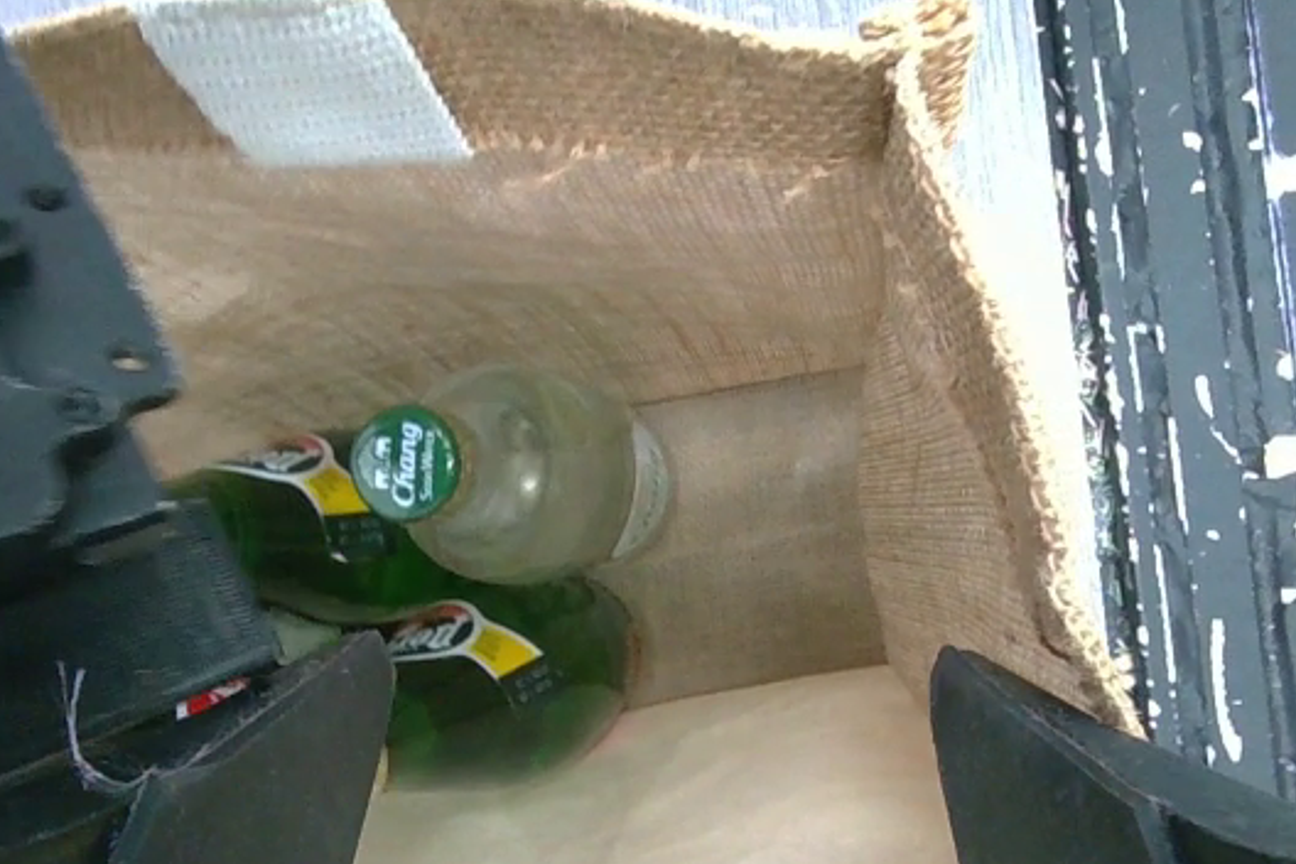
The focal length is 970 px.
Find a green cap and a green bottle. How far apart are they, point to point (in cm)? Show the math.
Green cap: pixel (408, 450), depth: about 21.3 cm
Green bottle: pixel (320, 558), depth: about 27.1 cm
Offset across the image: about 4.8 cm
Depth offset = 27.1 - 21.3 = 5.8 cm
Distance = sqrt(offset across the image^2 + depth offset^2) = sqrt(4.8^2 + 5.8^2) = 7.5 cm
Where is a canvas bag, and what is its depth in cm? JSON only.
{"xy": [703, 217], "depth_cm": 17.3}
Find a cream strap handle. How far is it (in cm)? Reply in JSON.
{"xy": [288, 50], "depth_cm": 13.8}
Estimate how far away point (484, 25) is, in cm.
13.0
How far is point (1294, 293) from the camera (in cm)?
32.6
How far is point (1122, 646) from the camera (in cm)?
34.4
